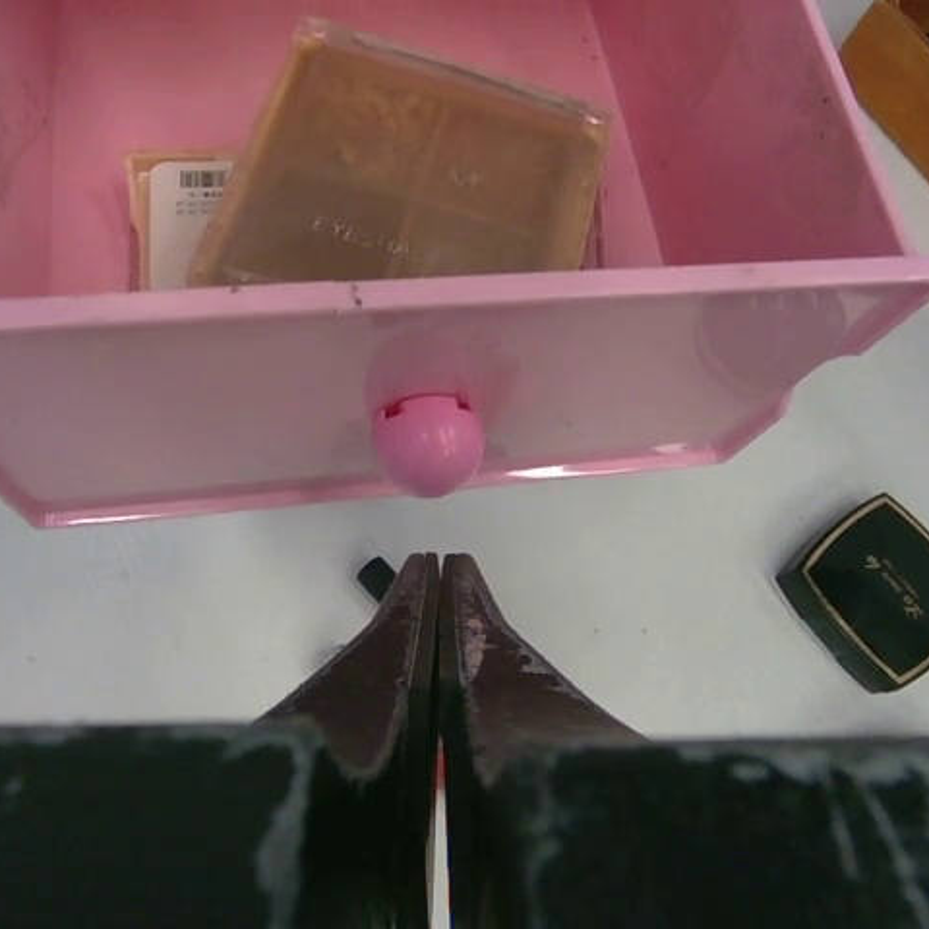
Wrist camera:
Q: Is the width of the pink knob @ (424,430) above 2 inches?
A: No
